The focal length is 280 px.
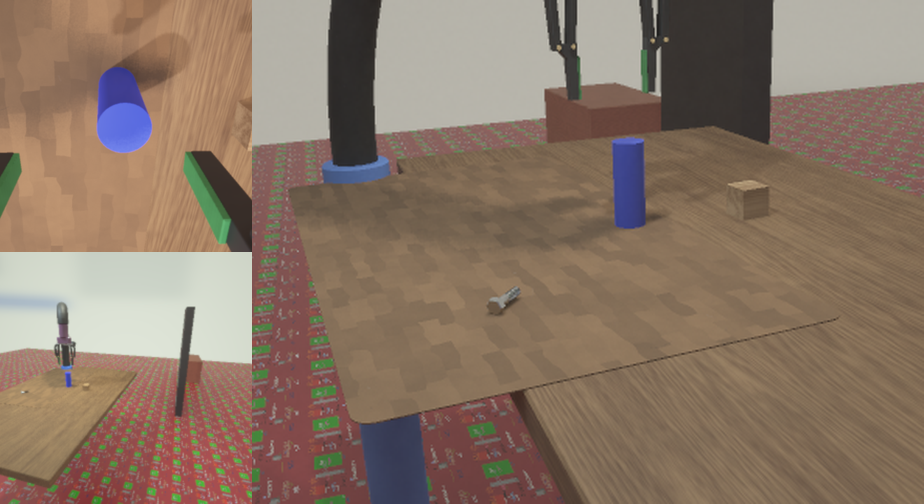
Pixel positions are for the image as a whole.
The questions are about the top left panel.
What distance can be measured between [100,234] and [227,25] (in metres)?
0.25

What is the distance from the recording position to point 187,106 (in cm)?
26.4

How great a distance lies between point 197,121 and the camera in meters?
0.27

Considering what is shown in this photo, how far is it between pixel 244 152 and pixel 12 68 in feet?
0.76

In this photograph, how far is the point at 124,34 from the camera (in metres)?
0.23

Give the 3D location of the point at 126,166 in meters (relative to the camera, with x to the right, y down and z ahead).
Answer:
(0.000, 0.041, 0.285)

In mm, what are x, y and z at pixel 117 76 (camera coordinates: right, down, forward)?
(-7, -37, 214)

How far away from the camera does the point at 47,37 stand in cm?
22.7

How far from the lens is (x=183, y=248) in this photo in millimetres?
339

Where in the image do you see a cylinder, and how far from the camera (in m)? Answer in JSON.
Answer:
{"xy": [122, 112], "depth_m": 0.164}

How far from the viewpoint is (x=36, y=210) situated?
300 mm

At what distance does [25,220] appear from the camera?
306 millimetres

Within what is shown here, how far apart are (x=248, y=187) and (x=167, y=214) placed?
3.46 inches

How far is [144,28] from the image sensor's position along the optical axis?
0.758 ft

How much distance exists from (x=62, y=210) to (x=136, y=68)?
17.1cm
